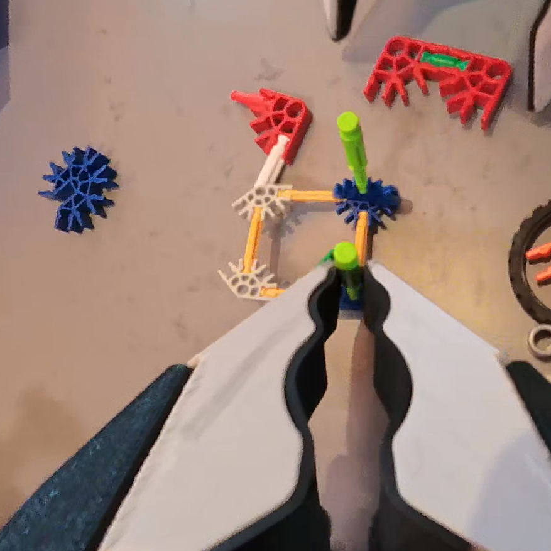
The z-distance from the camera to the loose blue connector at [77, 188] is 0.24 meters.
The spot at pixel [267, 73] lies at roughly 0.22 meters from the camera.
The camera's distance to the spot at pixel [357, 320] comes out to 0.17 meters.
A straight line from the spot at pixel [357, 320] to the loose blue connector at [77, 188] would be 0.14 meters long.
